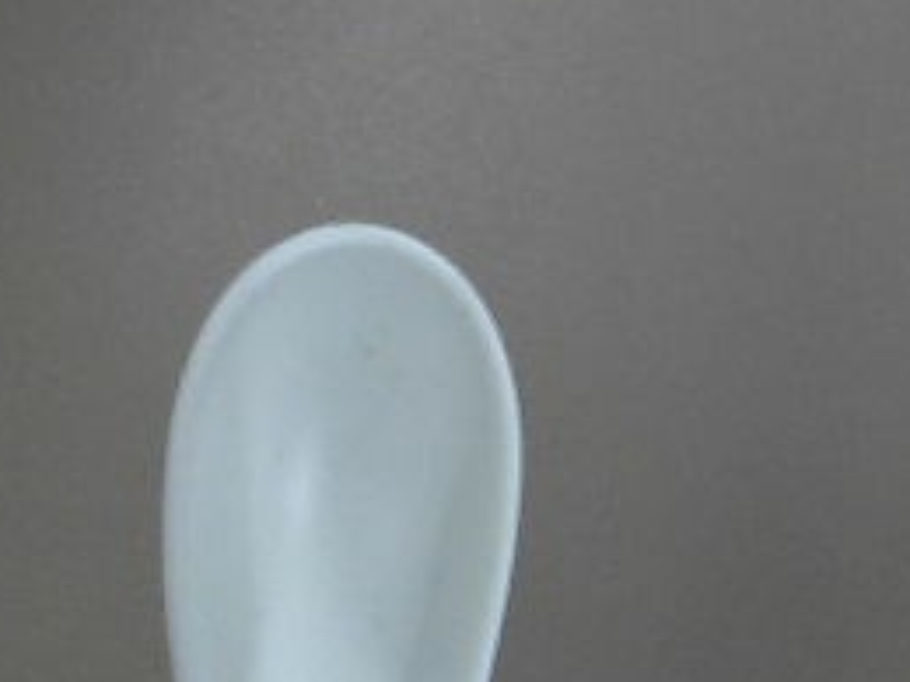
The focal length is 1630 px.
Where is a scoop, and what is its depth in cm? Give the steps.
Location: (348, 438)
Edge pixels: (169, 627), (498, 627)
Span in the image = 498 - 169 = 329 px
True span: about 3.4 cm
Depth = focal length * true span / span in the image = 1630 * 3.4 / 329 = 16.8 cm
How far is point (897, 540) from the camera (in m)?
0.41
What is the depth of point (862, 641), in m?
0.40
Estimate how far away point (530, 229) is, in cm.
40.1
